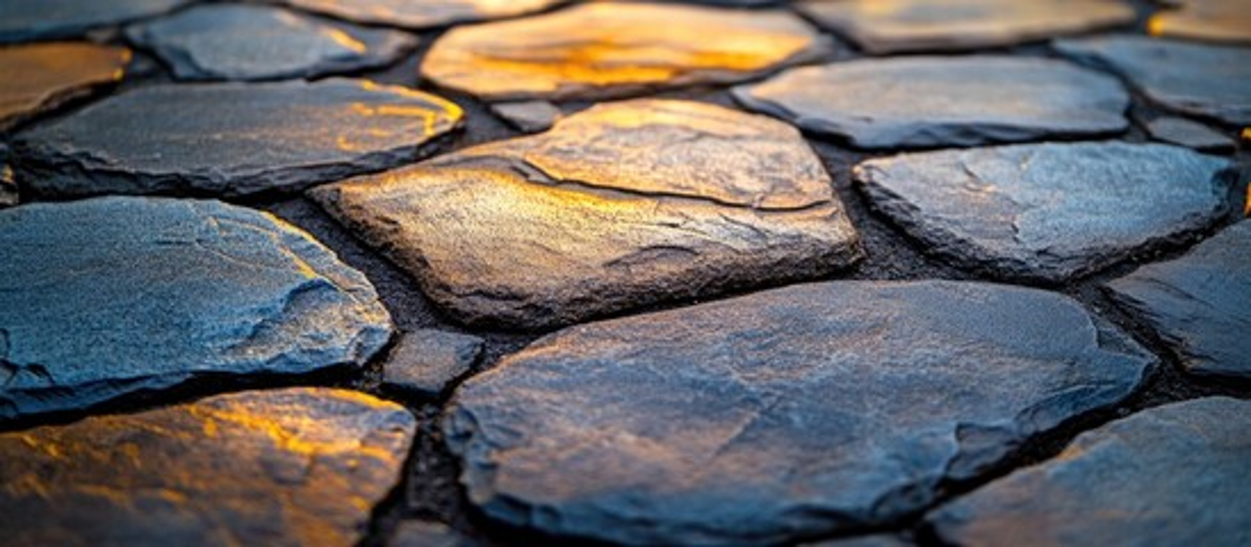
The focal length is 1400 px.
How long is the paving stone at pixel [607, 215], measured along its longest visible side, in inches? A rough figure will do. approx. 11 in
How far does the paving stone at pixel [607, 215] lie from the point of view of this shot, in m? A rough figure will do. approx. 0.76 m
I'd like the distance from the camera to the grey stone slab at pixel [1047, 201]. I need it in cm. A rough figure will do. approx. 79 cm
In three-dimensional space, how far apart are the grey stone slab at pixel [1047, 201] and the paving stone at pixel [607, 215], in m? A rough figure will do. approx. 0.25 m
